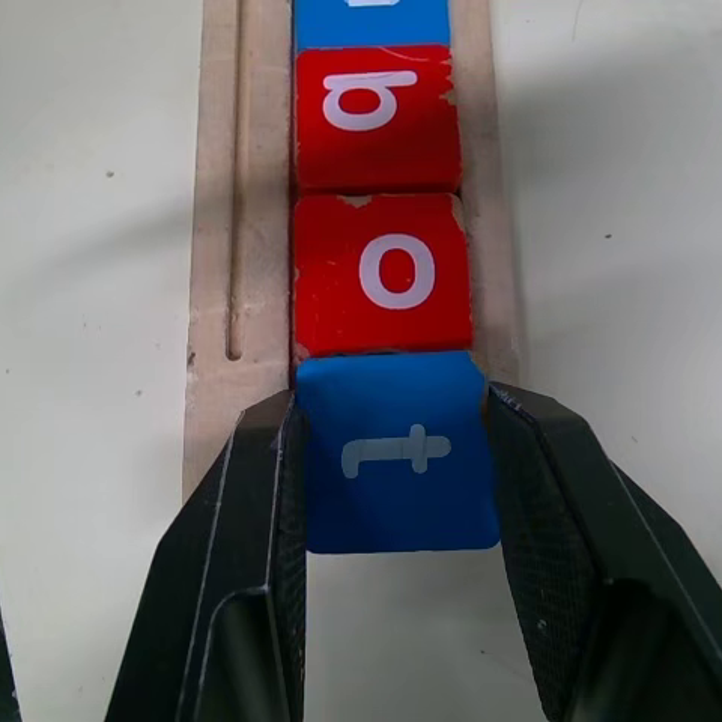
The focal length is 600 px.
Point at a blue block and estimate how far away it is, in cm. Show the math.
Position in the image: (418, 492)
Opposite edges: (390, 355), (404, 551)
Size in pixels = sqrt((404 - 390)**2 + (551 - 355)**2) = 196 px
True size ~ 3.1 cm
Distance = focal length * true size / size in pixels = 600 * 3.1 / 196 = 9.5 cm
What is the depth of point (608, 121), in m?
0.13
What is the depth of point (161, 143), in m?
0.13
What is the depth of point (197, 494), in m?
0.07
